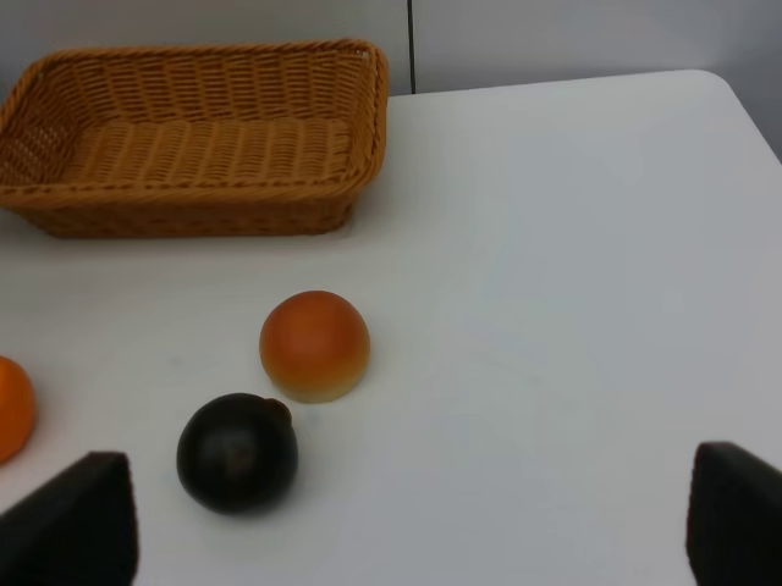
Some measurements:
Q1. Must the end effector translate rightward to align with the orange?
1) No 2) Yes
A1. 1

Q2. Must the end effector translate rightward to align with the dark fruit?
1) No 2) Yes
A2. 1

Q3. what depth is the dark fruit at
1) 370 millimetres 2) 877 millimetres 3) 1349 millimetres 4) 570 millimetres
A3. 1

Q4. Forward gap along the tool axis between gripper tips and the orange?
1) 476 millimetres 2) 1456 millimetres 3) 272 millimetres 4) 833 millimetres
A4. 3

